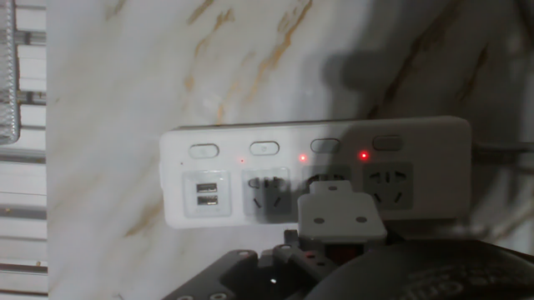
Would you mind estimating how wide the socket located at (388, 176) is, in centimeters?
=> about 3.4 cm
